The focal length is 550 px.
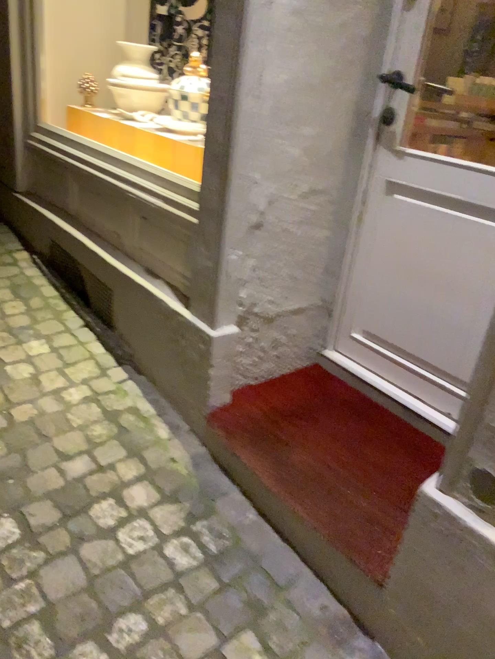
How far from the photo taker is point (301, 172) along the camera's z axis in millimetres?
1618

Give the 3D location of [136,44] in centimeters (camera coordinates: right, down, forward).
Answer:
(-58, -146, 288)

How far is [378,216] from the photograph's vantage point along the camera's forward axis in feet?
5.82

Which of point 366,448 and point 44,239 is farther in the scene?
point 44,239

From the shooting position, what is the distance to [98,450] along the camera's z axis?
5.43 feet

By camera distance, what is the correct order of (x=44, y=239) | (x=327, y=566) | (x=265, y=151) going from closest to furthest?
(x=327, y=566), (x=265, y=151), (x=44, y=239)

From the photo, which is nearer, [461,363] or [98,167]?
[461,363]

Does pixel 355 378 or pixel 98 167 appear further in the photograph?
pixel 98 167

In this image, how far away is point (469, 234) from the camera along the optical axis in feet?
5.03

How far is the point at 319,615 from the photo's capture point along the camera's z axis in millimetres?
1313

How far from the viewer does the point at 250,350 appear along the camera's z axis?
5.91 feet

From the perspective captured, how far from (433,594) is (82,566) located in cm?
81

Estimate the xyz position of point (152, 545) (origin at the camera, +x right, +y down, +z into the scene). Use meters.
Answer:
(-0.24, 0.57, 1.40)

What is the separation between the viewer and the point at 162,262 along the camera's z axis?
1.92 m

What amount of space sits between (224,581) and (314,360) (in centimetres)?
90

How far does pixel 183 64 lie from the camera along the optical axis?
9.36 feet

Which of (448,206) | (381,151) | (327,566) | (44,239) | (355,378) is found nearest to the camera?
(327,566)

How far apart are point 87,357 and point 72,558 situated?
0.83 meters

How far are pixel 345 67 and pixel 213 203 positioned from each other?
0.54 m

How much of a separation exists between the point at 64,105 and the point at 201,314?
164cm

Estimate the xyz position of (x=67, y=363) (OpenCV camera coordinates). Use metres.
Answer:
(-0.65, 0.15, 1.98)

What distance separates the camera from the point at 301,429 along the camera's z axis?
1.69m

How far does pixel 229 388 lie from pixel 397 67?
1.11 meters
